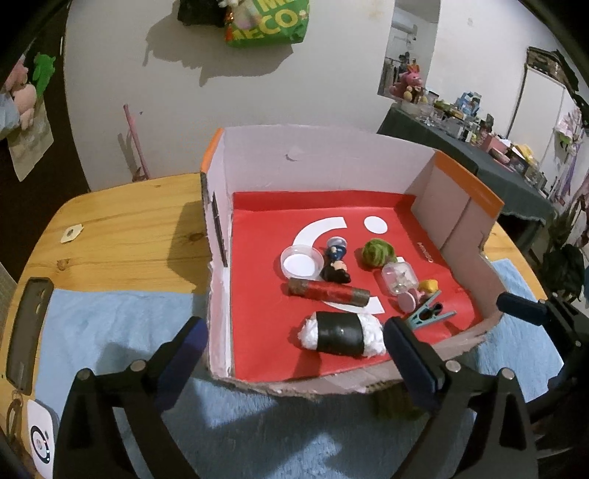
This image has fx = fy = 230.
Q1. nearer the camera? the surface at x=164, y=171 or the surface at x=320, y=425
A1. the surface at x=320, y=425

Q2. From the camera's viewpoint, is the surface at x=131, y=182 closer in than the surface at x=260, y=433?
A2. no

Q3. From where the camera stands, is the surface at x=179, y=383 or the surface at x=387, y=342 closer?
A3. the surface at x=179, y=383

